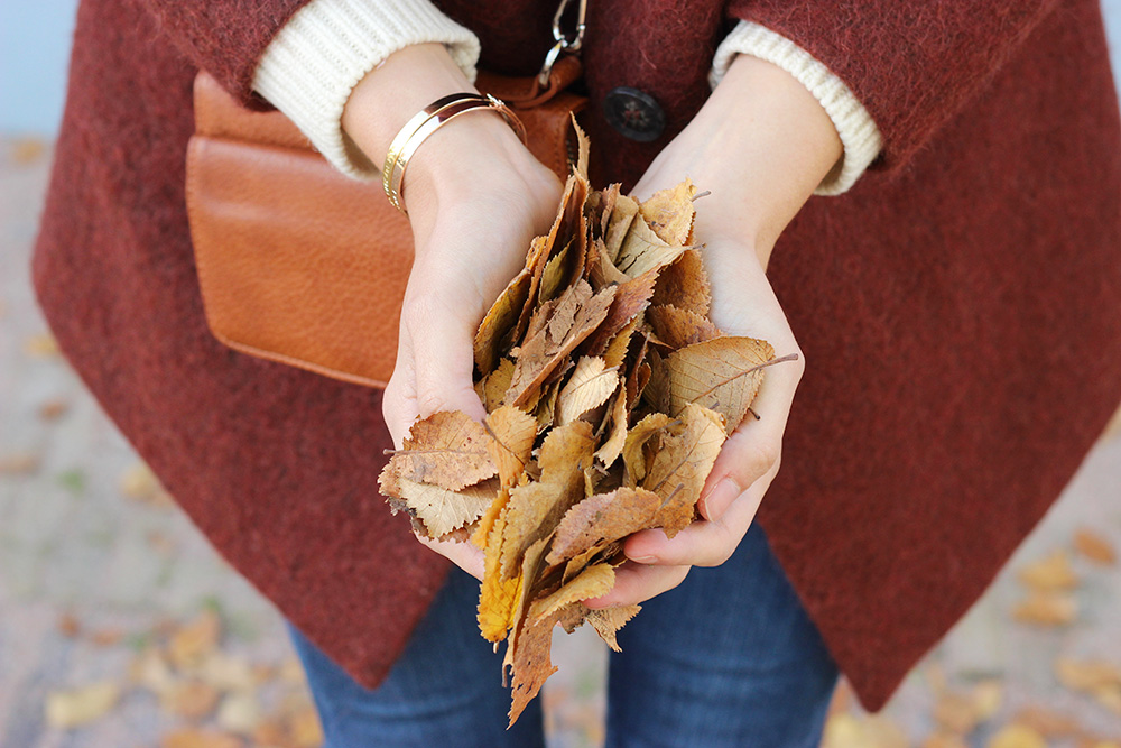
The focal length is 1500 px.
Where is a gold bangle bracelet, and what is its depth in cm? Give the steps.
Location: (431, 127)
Edges: (382, 173), (491, 95)
Size in the image = √((491 − 382)² + (173 − 95)²) = 134 px
Physical size ≈ 5.3 cm
Depth = focal length × physical size / size in the image = 1500 × 5.3 / 134 = 59.3 cm
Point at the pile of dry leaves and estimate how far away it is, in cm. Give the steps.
Location: (583, 416)
Edges: (511, 721), (682, 183)
Size in the image = √((682 − 511)² + (721 − 183)²) = 565 px
Physical size ≈ 20.8 cm
Depth = focal length × physical size / size in the image = 1500 × 20.8 / 565 = 55.2 cm
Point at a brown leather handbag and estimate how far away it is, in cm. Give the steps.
Location: (318, 231)
Edges: (201, 288), (584, 100)
Size in the image = √((584 − 201)² + (288 − 100)²) = 427 px
Physical size ≈ 19.6 cm
Depth = focal length × physical size / size in the image = 1500 × 19.6 / 427 = 68.9 cm
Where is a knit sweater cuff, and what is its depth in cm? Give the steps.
Location: (821, 88)
Edges: (738, 25), (872, 159)
Size in the image = √((872 − 738)² + (159 − 25)²) = 190 px
Physical size ≈ 7.5 cm
Depth = focal length × physical size / size in the image = 1500 × 7.5 / 190 = 59.2 cm
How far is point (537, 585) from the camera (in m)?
0.544
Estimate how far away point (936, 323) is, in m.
0.721
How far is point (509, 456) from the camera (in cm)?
53.5
